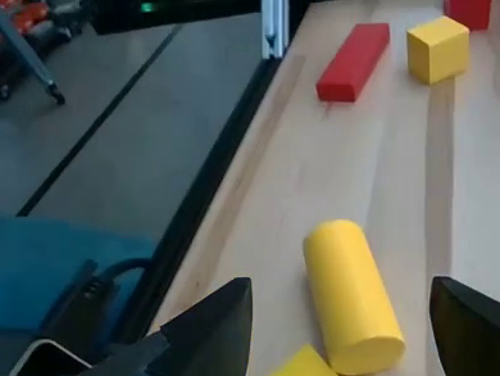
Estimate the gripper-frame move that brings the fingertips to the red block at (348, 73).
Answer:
You'd move 0.024 metres to the right, 0.052 metres up and 0.218 metres forward.
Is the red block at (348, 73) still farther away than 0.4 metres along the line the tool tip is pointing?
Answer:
No
